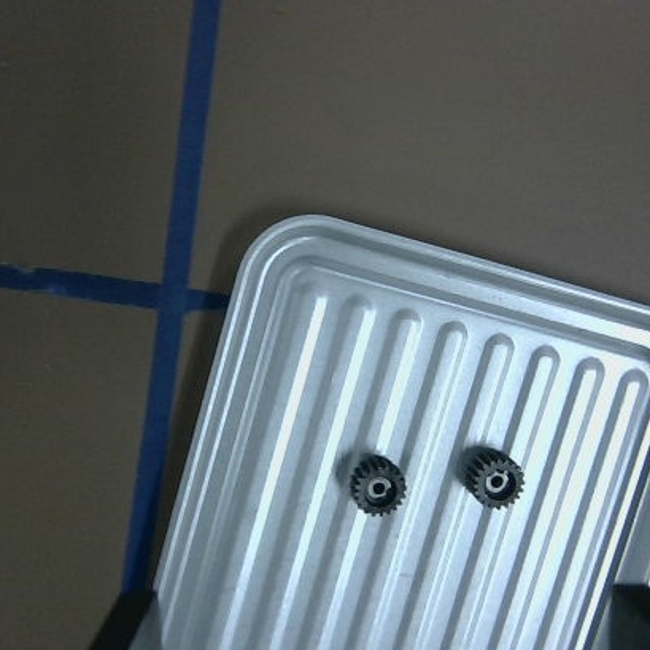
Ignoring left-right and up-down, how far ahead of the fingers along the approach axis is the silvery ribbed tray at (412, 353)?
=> Approx. 14.4cm.
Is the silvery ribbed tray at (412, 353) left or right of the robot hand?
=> Right.
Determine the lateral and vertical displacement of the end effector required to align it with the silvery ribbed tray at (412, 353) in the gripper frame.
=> Right 2.3cm, up 3.6cm.
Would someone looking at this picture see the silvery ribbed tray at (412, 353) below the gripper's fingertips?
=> No.
